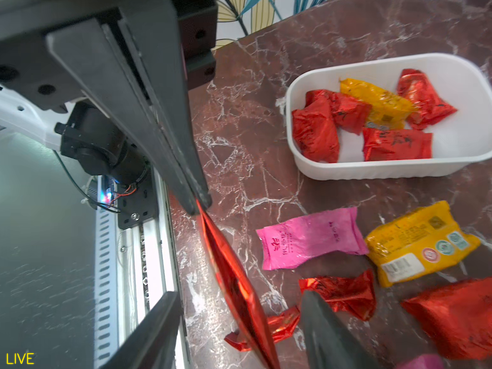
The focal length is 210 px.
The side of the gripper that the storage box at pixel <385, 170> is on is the right.
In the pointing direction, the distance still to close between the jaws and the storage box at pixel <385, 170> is 19 cm.
